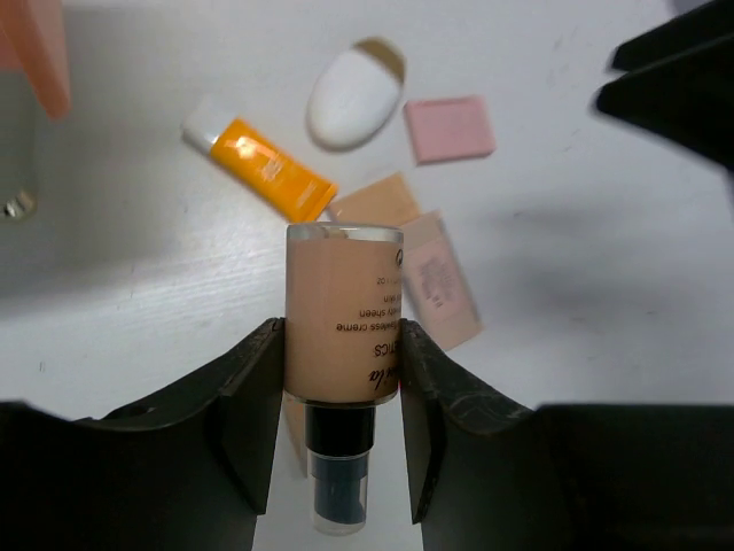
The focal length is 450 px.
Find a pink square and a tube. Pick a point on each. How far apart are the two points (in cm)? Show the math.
Pink square: pixel (450, 129), depth: about 38.3 cm
Tube: pixel (223, 137), depth: about 32.1 cm
Gap in the image plane: about 17.7 cm
Depth gap = 38.3 - 32.1 = 6.2 cm
Distance = sqrt(gap in the image plane^2 + depth gap^2) = sqrt(17.7^2 + 6.2^2) = 18.8 cm
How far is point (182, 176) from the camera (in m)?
0.33
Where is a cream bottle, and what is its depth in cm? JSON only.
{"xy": [342, 266], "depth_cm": 12.8}
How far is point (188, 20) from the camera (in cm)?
34.4
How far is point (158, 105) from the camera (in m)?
0.33
